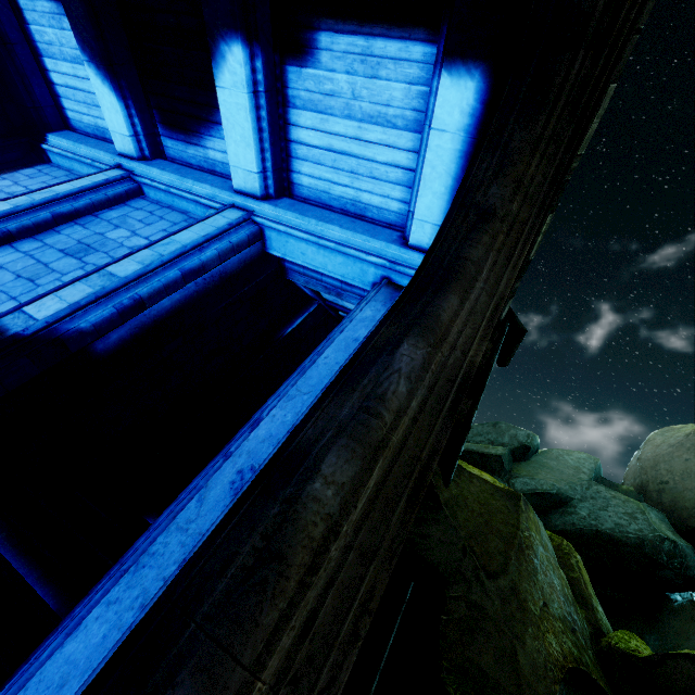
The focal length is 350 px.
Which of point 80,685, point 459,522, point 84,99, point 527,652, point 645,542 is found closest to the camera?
point 80,685

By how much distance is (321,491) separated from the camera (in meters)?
1.33

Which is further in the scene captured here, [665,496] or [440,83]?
[665,496]

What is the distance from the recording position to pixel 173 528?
2.70 m

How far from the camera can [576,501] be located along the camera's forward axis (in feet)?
39.7

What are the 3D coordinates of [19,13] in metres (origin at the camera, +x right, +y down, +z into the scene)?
(-6.46, -6.57, 6.83)

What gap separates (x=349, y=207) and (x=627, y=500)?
1323cm

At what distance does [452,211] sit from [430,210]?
1802 millimetres

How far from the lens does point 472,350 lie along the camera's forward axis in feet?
7.29

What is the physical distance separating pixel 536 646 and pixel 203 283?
5459 millimetres

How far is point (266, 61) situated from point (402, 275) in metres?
3.46

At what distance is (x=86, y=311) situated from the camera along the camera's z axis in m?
4.09

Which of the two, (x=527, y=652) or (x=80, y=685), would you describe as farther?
(x=527, y=652)

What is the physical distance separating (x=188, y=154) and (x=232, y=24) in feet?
9.71

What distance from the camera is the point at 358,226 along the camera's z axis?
17.8 ft

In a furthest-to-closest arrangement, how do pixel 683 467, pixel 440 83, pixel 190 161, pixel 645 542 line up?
pixel 683 467 > pixel 645 542 > pixel 190 161 > pixel 440 83

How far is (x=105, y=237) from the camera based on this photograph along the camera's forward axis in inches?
230

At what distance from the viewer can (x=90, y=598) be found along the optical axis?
2.43m

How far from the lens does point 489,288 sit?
2543mm

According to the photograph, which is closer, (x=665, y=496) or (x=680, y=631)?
(x=680, y=631)

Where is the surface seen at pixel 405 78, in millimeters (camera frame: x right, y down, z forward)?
(712, -3293, 4258)

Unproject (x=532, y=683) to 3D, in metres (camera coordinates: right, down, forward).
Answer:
(1.20, 2.18, 2.25)

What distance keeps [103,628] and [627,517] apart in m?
14.1
